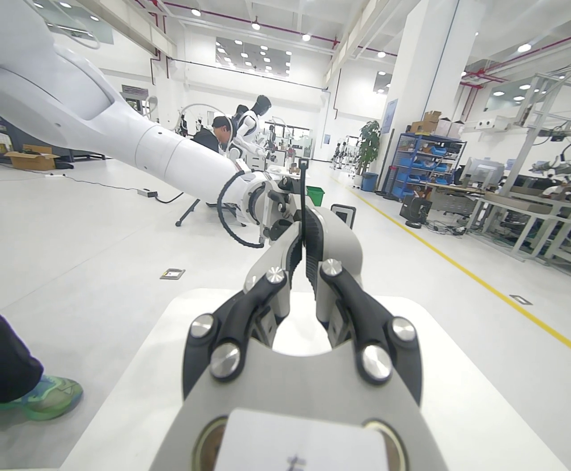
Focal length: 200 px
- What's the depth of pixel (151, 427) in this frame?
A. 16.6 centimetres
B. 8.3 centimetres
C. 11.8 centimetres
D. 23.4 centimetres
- D
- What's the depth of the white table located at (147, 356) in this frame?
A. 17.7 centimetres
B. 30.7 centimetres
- B
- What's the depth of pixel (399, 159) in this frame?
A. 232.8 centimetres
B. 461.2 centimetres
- B
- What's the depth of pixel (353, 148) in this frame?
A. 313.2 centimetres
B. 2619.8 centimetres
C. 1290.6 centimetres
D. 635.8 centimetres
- D
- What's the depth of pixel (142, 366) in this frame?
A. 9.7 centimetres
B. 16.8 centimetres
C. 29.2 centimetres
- C
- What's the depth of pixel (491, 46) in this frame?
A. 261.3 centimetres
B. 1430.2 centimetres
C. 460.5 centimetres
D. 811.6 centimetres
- C
